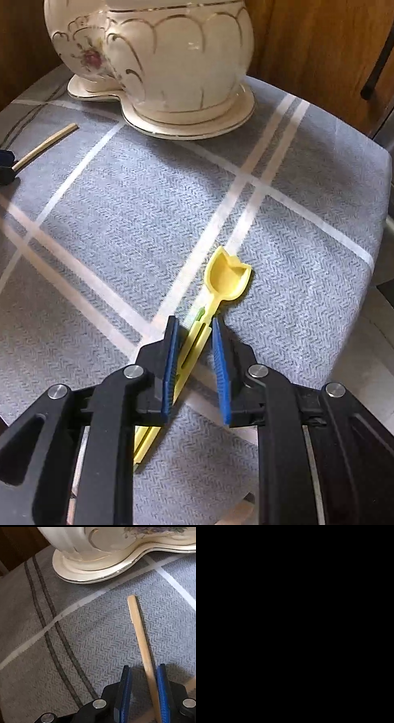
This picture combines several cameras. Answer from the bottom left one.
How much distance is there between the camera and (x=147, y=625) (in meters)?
0.138

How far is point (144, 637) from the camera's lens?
13.4cm

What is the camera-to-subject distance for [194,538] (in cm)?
13.1

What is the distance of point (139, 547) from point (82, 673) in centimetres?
12.3

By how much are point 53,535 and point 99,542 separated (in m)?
0.035

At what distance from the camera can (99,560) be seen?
0.141m

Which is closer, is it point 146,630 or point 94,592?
point 146,630

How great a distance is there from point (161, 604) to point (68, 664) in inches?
3.73

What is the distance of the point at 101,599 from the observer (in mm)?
161

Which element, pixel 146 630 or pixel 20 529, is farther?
pixel 20 529

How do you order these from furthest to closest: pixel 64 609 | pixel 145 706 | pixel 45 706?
pixel 64 609 > pixel 45 706 > pixel 145 706

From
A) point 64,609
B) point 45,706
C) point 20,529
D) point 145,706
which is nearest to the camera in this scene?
point 145,706

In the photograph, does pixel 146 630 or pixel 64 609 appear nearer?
pixel 146 630

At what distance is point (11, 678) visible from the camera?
15.3 cm

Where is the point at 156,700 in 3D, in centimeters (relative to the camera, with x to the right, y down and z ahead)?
(4.0, 5.5, 11.1)

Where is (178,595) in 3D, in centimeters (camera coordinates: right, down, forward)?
(7.2, -2.7, 14.2)

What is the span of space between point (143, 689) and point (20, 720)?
0.117 meters

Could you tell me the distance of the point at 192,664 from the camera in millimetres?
114

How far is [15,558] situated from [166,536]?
37.8 cm

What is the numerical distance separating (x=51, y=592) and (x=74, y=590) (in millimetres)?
29

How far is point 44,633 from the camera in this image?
0.162 meters

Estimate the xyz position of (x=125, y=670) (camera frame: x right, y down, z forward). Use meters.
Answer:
(0.018, 0.030, 0.110)

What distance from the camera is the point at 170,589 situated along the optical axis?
147mm
